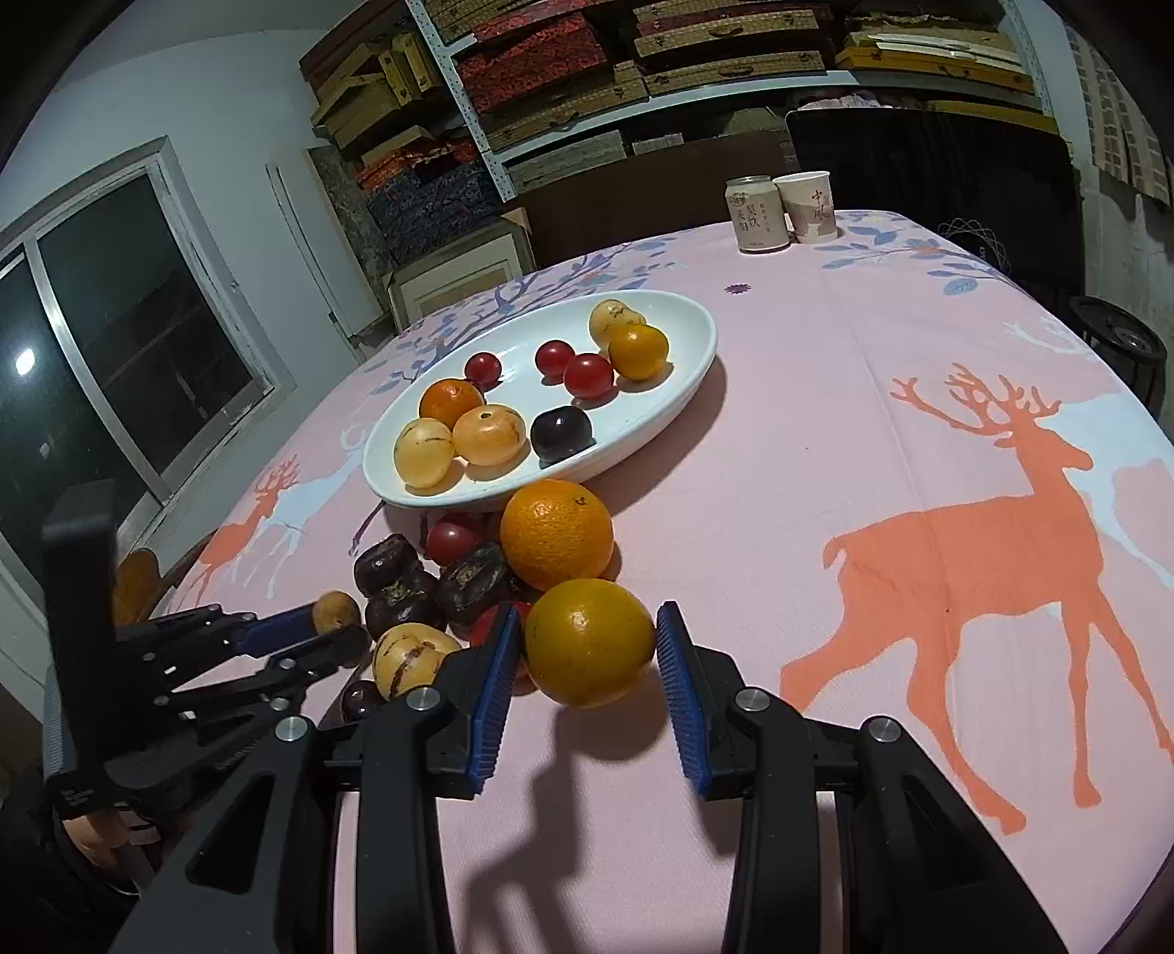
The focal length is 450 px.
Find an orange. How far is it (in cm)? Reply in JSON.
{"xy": [556, 528], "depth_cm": 17.0}
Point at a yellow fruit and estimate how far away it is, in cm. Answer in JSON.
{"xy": [588, 634], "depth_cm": 11.3}
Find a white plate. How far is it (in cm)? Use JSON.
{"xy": [507, 339], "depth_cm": 39.1}
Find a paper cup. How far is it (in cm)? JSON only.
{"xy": [805, 194], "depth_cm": 38.0}
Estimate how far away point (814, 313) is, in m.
0.295
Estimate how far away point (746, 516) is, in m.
0.187
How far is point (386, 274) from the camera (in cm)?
155.1
